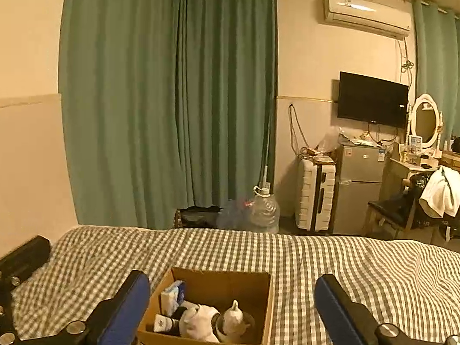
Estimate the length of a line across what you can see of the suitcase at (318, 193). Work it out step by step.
True size ≈ 31.0 cm
Edge pixels: (296, 192), (333, 194)
Apparent size = √((333 - 296)² + (194 - 192)²) = 37 px
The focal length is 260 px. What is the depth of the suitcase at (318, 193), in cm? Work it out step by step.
Distance = focal length · true size / apparent size = 260 · 31.0 / 37 = 217.8 cm
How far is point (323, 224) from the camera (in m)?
2.176
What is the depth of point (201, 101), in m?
2.356
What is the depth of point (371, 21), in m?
1.692
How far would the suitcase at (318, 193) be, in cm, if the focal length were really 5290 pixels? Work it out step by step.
Distance = focal length · true size / apparent size = 5290 · 31.0 / 37 = 4432.2 cm
